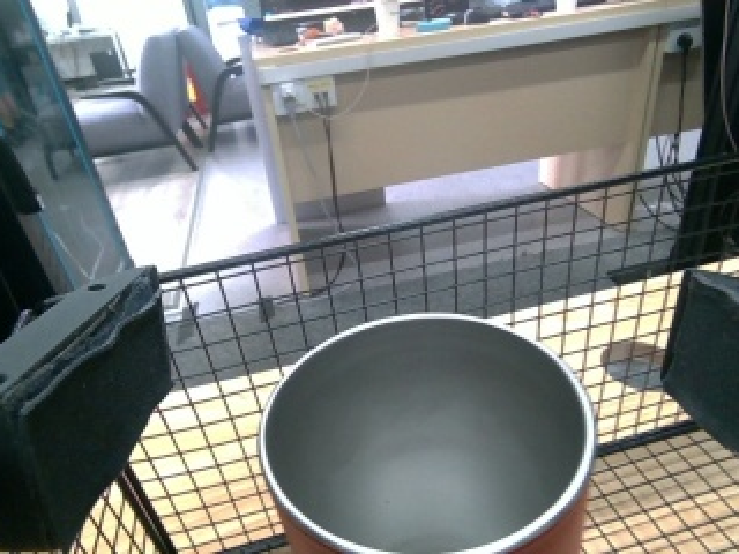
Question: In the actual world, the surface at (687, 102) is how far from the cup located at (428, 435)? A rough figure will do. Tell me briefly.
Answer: The distance is about 1936 mm.

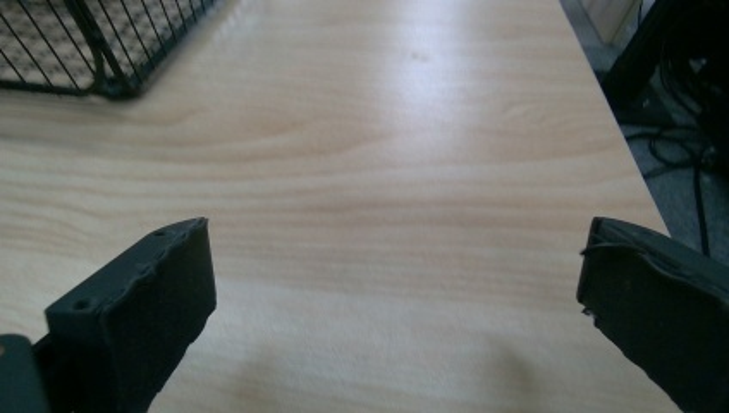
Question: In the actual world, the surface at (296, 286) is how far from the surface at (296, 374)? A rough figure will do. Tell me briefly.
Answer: The distance is about 28 mm.

